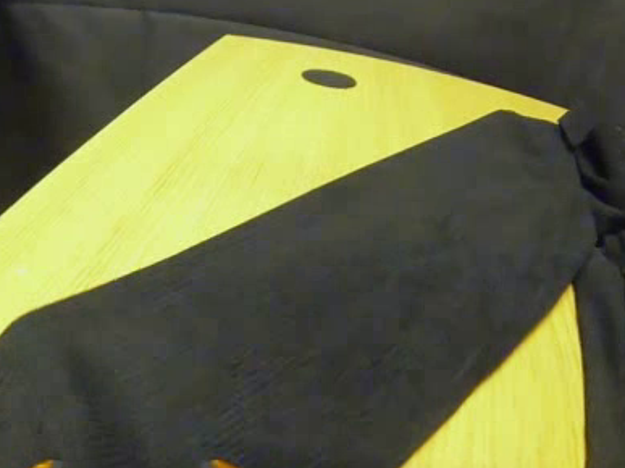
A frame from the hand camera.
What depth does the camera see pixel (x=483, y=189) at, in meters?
approx. 0.324 m
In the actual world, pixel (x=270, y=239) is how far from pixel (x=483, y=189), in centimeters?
approx. 16.2 cm
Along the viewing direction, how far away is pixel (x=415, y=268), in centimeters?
approx. 24.3 cm
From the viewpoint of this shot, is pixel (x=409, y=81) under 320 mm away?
no
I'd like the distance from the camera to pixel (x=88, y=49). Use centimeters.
approx. 74.0 cm
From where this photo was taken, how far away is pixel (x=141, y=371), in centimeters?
approx. 16.2 cm
